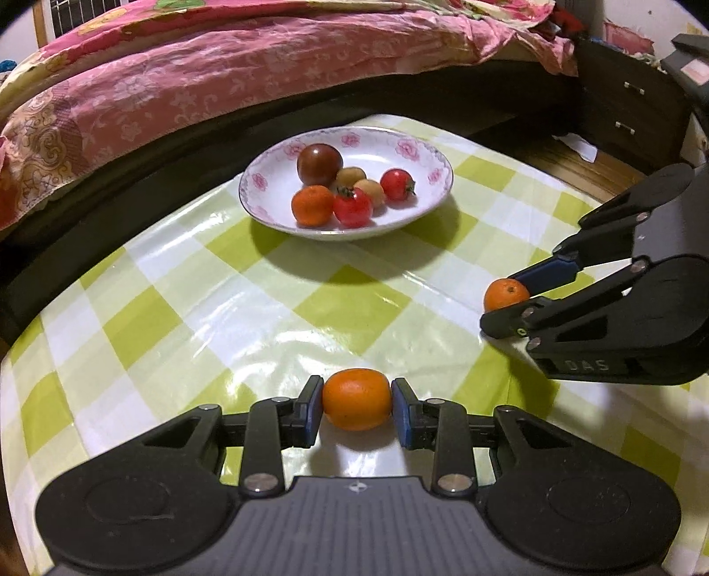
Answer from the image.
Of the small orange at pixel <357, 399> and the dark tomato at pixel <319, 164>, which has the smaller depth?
The small orange is closest.

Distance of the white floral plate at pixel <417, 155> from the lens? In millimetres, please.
Its depth is about 291 millimetres.

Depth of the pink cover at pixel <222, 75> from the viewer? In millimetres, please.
Estimated at 248 millimetres.

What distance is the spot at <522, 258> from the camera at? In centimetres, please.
About 23.1 centimetres from the camera.

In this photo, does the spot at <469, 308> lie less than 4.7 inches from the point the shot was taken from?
Nope.

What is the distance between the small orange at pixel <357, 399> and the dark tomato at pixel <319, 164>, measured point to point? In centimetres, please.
I get 21.0 centimetres.

